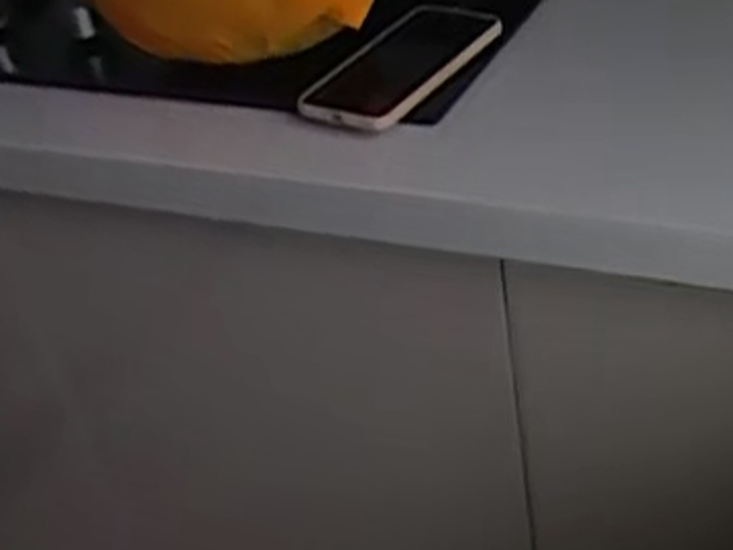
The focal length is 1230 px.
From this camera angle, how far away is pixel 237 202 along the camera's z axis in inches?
32.40

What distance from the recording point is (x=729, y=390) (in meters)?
0.779

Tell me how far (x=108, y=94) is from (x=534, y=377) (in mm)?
373

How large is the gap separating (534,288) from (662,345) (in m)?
0.091

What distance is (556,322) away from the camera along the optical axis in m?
0.794

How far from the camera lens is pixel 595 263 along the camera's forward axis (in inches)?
28.53

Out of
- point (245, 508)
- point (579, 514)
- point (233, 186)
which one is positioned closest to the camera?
point (233, 186)

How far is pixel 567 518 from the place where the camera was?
0.944 metres

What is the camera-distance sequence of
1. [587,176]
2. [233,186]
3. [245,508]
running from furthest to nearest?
[245,508]
[233,186]
[587,176]

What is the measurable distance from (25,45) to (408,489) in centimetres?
46.7

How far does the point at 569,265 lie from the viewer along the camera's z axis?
737mm

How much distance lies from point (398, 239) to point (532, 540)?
330 mm

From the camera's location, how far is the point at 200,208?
0.843m

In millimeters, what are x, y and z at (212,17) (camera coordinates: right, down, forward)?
(-101, -171, 844)

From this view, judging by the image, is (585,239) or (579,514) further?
(579,514)

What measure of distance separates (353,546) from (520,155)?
488mm

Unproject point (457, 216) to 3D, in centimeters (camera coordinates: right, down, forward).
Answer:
(5.5, -3.5, 74.8)

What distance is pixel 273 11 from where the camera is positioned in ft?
2.697

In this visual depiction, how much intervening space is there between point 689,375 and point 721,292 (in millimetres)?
100

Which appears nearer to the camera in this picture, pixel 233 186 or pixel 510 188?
pixel 510 188

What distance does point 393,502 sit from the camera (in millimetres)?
1041

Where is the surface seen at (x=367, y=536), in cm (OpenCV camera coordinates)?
(0.1, 23.1, 107.6)
